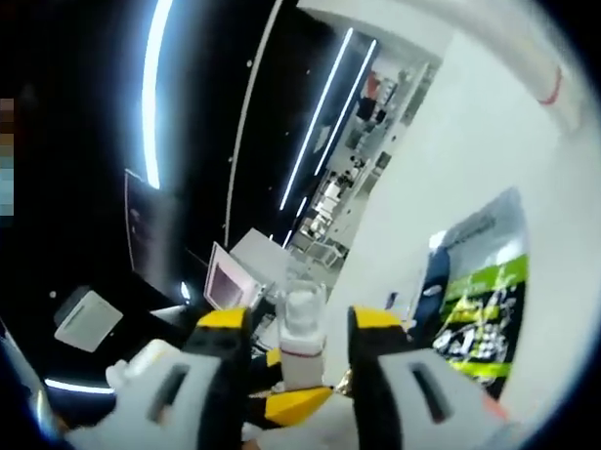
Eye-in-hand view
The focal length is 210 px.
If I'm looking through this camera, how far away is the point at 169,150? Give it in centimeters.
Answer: 192.0 cm
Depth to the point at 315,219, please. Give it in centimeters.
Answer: 539.8 cm
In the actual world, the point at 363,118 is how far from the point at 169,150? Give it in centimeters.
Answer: 415.9 cm
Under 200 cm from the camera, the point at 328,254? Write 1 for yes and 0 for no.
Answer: 0
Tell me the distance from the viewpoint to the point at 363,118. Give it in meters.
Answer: 4.249 m
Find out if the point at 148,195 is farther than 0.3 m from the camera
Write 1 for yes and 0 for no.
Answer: 1
